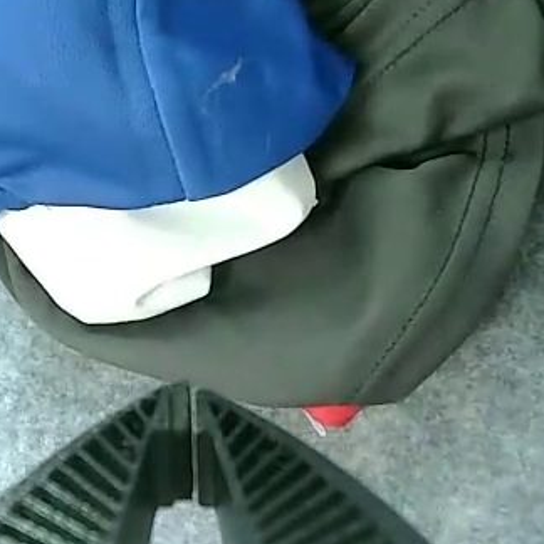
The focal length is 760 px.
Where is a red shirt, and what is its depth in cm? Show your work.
Position in the image: (331, 420)
Edges: (310, 420), (355, 418)
Size in pixels = sqrt((355 - 310)**2 + (420 - 418)**2) = 45 px
True size ~ 1.4 cm
Depth = focal length * true size / size in pixels = 760 * 1.4 / 45 = 23.6 cm
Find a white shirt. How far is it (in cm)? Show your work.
Position in the image: (138, 254)
Edges: (32, 273), (301, 222)
Size in pixels = sqrt((301 - 32)**2 + (273 - 222)**2) = 274 px
True size ~ 8.3 cm
Depth = focal length * true size / size in pixels = 760 * 8.3 / 274 = 23.0 cm
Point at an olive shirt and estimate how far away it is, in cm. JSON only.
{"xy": [439, 156], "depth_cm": 22.3}
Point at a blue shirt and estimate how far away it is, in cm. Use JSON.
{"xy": [51, 22], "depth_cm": 17.3}
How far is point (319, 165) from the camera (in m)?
0.222
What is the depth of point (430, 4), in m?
0.204
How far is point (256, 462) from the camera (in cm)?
11.0
